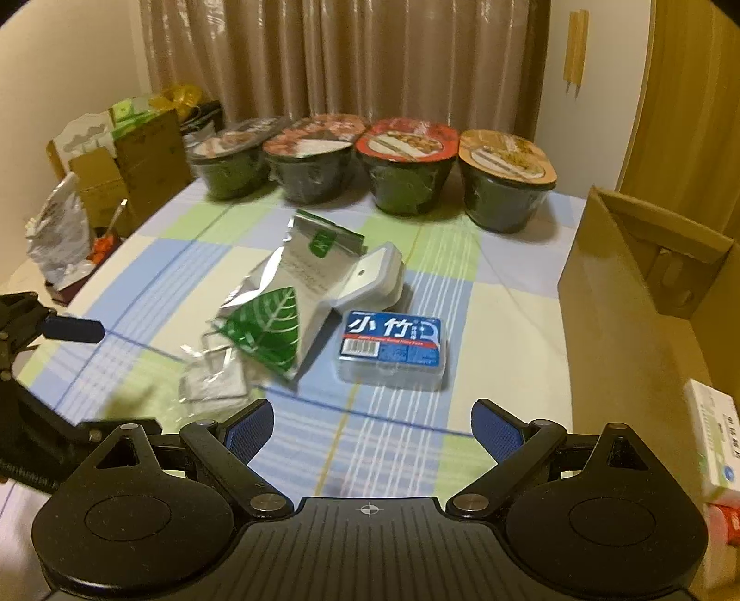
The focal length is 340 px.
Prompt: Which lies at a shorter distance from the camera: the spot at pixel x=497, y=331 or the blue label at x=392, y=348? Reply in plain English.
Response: The spot at pixel x=497, y=331 and the blue label at x=392, y=348 differ in depth, and the closer of them is the blue label at x=392, y=348.

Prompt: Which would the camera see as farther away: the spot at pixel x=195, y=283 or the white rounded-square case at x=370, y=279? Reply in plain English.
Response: Between the white rounded-square case at x=370, y=279 and the spot at pixel x=195, y=283, the one that lies farther from the camera is the spot at pixel x=195, y=283.

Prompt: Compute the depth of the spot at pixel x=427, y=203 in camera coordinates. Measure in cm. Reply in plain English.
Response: The spot at pixel x=427, y=203 appears at a camera distance of 43.1 cm.

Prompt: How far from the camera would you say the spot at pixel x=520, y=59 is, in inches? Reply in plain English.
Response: The estimated depth of the spot at pixel x=520, y=59 from the camera is 35.7 in.

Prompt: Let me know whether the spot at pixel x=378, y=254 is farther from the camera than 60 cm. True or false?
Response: False.

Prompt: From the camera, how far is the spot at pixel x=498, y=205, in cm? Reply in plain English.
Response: The distance from the camera to the spot at pixel x=498, y=205 is 37.8 cm.

